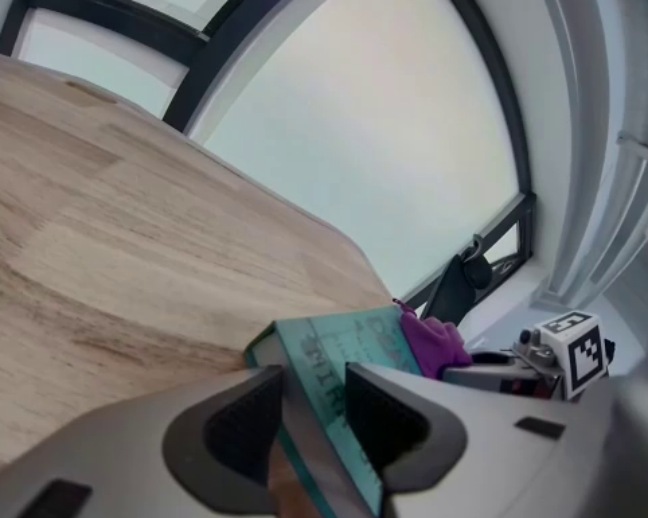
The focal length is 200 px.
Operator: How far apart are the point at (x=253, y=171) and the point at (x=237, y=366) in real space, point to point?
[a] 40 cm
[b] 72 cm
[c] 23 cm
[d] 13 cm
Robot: b
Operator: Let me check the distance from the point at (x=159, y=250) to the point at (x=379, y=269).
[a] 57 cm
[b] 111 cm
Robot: b
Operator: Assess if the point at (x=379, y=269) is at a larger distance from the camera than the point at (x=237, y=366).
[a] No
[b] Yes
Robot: b
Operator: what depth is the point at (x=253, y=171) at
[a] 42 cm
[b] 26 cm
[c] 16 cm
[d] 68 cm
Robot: d
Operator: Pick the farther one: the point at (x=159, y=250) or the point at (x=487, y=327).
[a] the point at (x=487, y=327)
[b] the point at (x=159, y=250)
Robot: a
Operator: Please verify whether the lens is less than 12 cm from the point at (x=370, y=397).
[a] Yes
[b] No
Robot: a
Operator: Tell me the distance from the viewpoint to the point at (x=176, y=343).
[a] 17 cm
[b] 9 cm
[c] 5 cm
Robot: b
